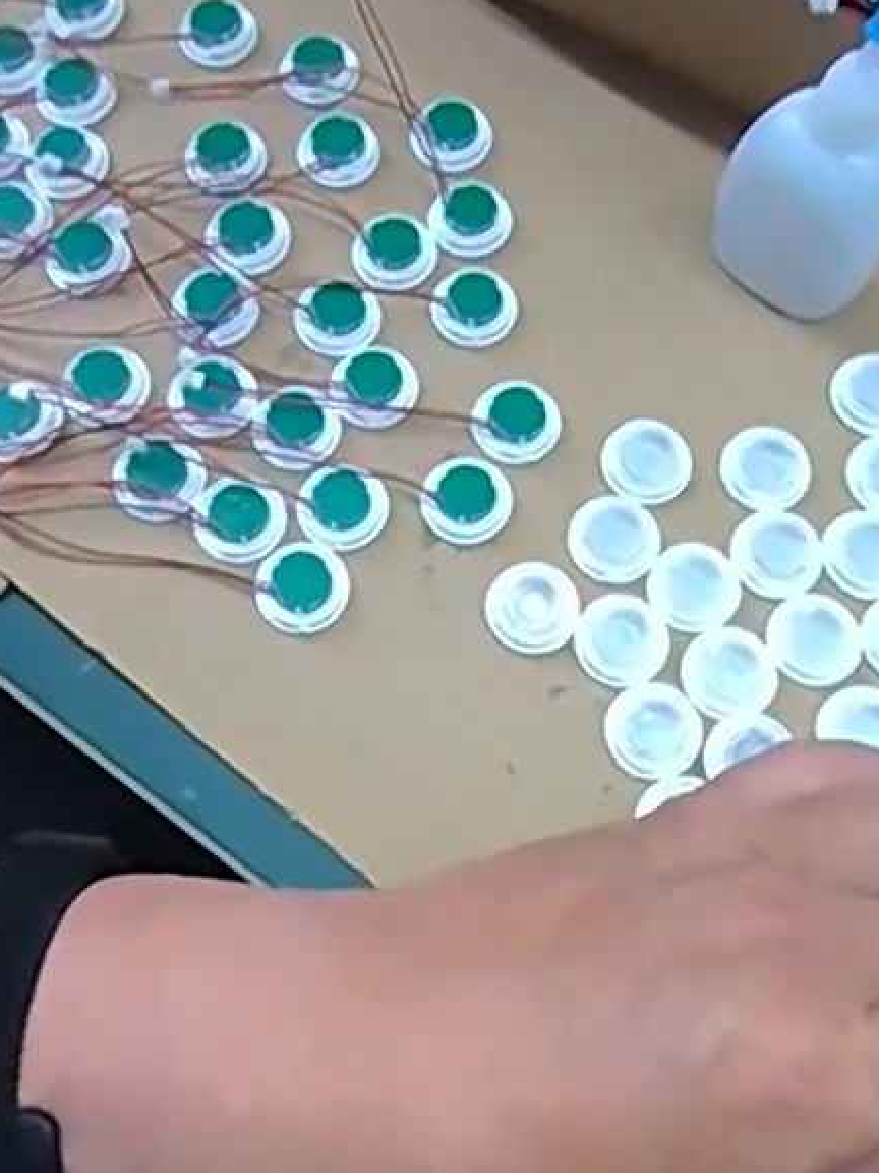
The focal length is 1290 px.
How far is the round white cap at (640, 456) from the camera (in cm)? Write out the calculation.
Opposite edges: (599, 462), (693, 462)
Real size ≈ 2.4 cm
Apparent size = 693 - 599 = 94 px
Distance = focal length * real size / apparent size = 1290 * 2.4 / 94 = 32.9 cm
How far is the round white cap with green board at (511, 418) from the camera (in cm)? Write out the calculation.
Opposite edges: (473, 427), (562, 426)
Real size ≈ 2.3 cm
Apparent size = sqrt((562 - 473)^2 + (427 - 426)^2) = 89 px
Distance = focal length * real size / apparent size = 1290 * 2.3 / 89 = 33.3 cm
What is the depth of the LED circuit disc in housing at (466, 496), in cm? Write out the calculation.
Opposite edges: (419, 501), (513, 501)
Real size ≈ 2.4 cm
Apparent size = 513 - 419 = 94 px
Distance = focal length * real size / apparent size = 1290 * 2.4 / 94 = 32.9 cm
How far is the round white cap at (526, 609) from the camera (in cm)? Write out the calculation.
Opposite edges: (483, 608), (581, 608)
Real size ≈ 2.4 cm
Apparent size = 581 - 483 = 98 px
Distance = focal length * real size / apparent size = 1290 * 2.4 / 98 = 31.6 cm
